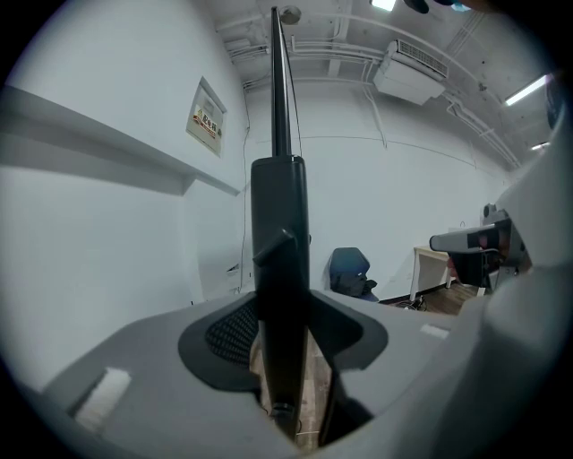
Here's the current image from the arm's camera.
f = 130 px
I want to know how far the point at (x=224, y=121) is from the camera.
~1034mm

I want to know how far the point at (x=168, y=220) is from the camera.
~663mm

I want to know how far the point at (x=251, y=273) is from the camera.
~1489mm

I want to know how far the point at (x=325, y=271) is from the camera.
~1517mm

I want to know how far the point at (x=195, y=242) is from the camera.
~801mm

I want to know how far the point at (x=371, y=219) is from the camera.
~1449mm

